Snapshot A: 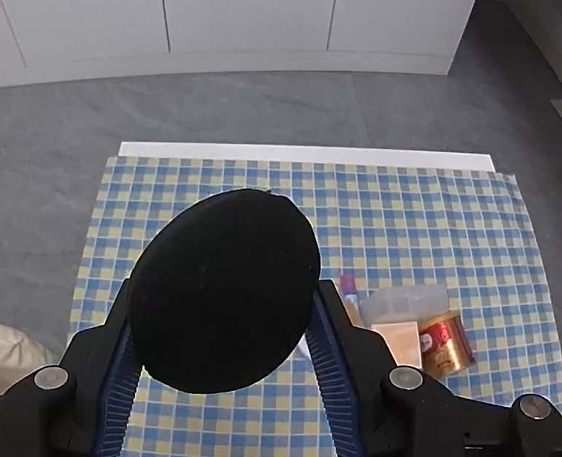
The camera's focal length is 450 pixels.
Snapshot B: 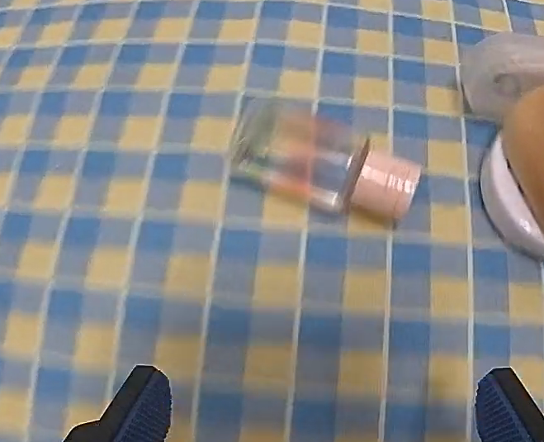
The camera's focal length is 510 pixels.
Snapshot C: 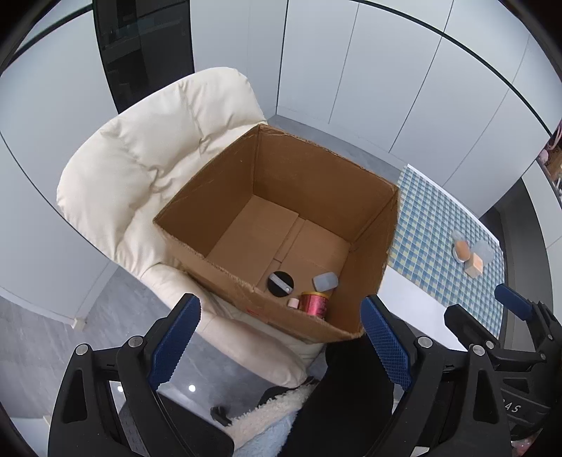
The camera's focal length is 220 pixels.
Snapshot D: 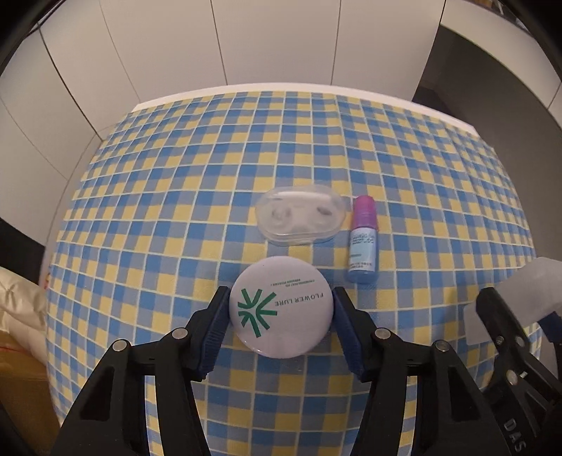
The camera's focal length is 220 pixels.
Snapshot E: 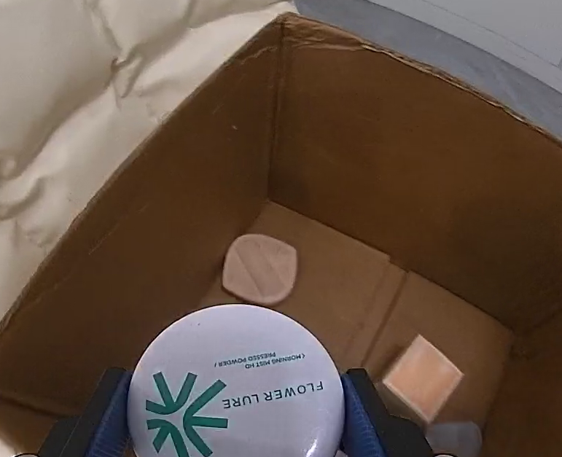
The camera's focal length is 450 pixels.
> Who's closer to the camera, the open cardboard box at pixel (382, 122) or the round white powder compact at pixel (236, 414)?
The round white powder compact
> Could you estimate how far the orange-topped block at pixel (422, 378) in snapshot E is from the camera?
0.315 meters
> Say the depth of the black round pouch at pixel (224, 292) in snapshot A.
0.101 meters
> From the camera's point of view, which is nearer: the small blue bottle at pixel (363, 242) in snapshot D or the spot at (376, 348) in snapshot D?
The spot at (376, 348) in snapshot D
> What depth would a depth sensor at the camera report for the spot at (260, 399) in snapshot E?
0.101 meters
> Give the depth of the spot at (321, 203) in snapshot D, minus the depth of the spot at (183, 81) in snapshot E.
-0.256 meters
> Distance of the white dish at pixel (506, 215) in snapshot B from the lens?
0.161 meters
